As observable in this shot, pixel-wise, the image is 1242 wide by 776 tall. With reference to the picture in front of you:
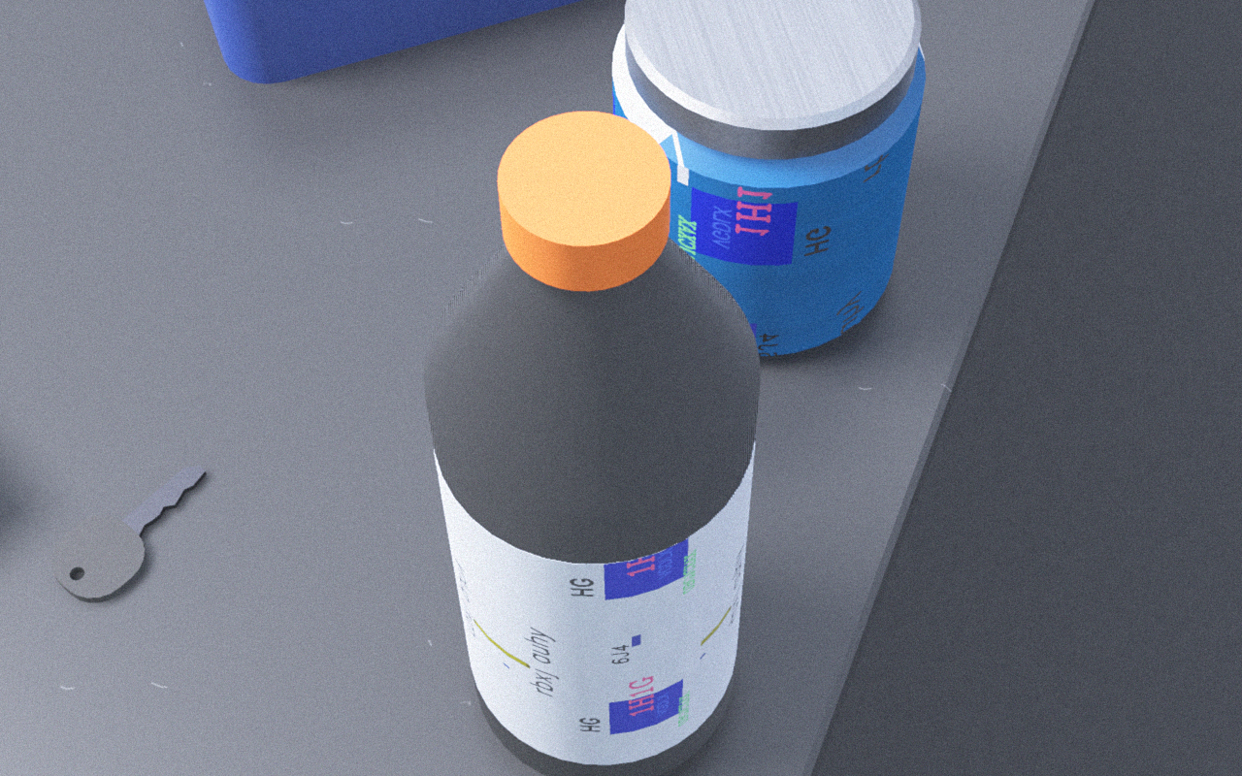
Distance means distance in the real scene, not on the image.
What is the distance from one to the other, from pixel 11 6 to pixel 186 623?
0.237m

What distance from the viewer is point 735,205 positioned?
494 millimetres

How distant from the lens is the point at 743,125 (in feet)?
1.554

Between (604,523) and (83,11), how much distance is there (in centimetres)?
34.2

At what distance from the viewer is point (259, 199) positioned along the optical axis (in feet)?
1.932

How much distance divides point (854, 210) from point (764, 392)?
6.8cm

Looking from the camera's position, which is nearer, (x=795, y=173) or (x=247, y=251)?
(x=795, y=173)

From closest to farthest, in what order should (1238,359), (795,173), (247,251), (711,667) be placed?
(711,667)
(795,173)
(247,251)
(1238,359)

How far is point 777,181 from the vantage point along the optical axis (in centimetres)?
48.6

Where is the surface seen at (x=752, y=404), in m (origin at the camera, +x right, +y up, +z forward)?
(0.026, -0.003, 0.383)

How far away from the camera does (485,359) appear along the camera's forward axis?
366 mm

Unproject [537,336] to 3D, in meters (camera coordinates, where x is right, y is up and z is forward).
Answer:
(-0.015, 0.009, 0.355)

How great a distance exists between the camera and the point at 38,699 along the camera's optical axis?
500 millimetres

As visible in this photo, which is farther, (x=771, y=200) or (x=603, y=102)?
(x=603, y=102)

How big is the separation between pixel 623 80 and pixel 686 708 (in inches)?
6.33

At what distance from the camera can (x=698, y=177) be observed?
490mm

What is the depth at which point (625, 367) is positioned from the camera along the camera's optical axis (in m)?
0.357
